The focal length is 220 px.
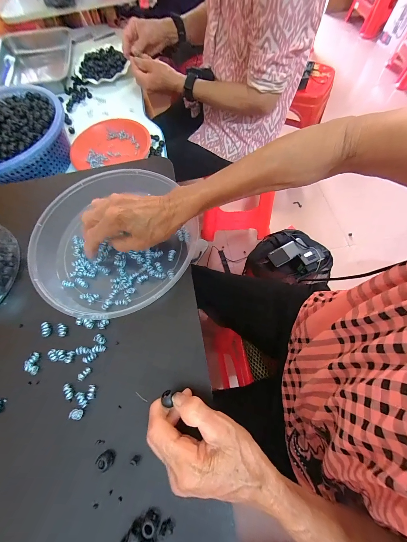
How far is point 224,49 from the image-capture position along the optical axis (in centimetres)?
56.8

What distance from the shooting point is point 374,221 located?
1.103m

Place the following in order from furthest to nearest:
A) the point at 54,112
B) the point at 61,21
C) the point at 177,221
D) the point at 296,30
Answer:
the point at 61,21, the point at 54,112, the point at 296,30, the point at 177,221

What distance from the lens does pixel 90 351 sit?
27.9 cm

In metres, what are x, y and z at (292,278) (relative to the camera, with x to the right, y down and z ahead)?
(0.287, 0.025, 0.718)

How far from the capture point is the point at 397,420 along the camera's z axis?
167mm

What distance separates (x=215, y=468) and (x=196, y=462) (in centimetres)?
1.8

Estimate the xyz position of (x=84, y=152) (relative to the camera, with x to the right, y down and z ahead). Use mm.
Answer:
(-294, -293, 547)

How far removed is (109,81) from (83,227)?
0.657 metres

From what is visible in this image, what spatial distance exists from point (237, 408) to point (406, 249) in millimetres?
1235

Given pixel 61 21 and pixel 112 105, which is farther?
pixel 61 21

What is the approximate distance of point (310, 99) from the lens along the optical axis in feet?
3.175

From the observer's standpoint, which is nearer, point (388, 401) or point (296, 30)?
point (388, 401)

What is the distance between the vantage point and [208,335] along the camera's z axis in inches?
37.16

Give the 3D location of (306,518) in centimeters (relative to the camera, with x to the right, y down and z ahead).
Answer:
(9.4, 22.6, 20.3)

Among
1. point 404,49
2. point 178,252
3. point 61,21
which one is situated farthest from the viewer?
point 404,49

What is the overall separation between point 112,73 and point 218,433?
37.59 inches

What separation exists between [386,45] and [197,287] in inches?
107.10

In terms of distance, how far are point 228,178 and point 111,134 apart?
1.580 feet

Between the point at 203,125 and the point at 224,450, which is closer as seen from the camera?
the point at 224,450

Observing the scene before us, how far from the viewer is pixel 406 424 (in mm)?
160

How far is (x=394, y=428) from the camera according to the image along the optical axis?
168 millimetres

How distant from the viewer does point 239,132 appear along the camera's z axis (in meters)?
0.659
